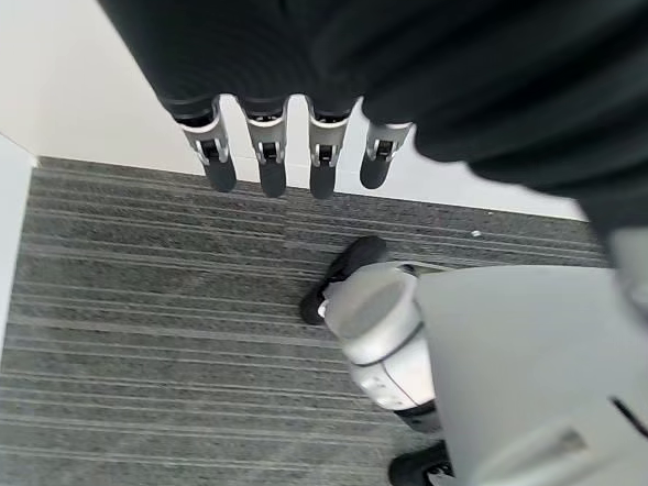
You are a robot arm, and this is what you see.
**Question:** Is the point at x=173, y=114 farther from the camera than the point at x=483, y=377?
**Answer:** No.

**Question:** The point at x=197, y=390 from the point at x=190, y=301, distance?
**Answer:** 15 centimetres.

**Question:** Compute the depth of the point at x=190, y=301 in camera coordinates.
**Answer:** 56 centimetres.

